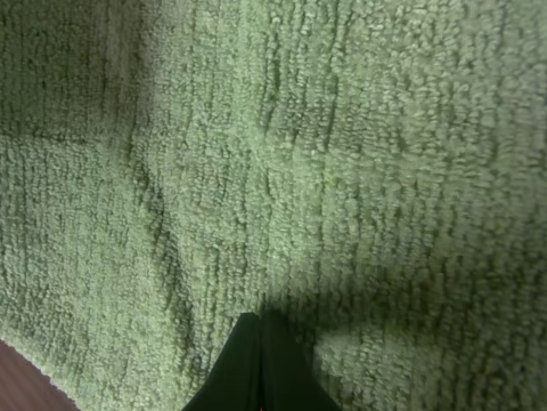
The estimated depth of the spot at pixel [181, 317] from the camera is 0.102 metres.
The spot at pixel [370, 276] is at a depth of 0.083 metres.
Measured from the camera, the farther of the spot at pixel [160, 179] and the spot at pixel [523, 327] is the spot at pixel [160, 179].
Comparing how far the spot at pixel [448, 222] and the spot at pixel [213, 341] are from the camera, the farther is the spot at pixel [213, 341].
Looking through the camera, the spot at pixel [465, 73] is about 0.074 metres away.
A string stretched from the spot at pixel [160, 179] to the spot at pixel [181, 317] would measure 0.040 metres.
